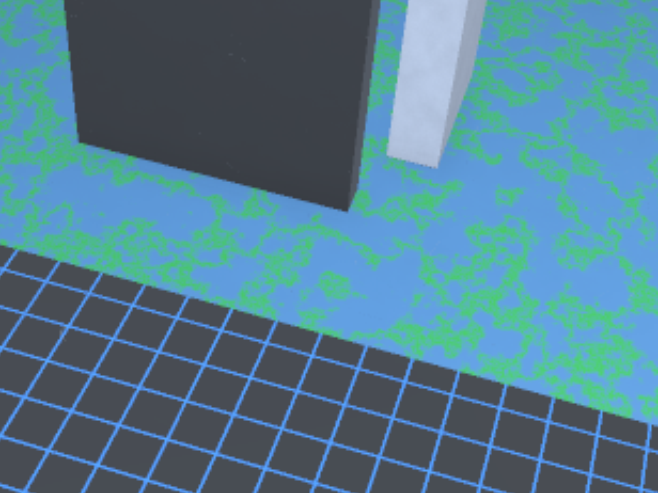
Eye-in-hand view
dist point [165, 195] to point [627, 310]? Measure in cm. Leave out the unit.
74.3
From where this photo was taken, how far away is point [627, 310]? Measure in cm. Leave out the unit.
178.8
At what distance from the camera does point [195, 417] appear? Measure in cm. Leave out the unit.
50.2
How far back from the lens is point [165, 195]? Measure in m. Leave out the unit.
1.895
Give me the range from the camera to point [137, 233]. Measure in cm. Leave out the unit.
182.8
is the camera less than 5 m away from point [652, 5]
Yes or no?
Yes.
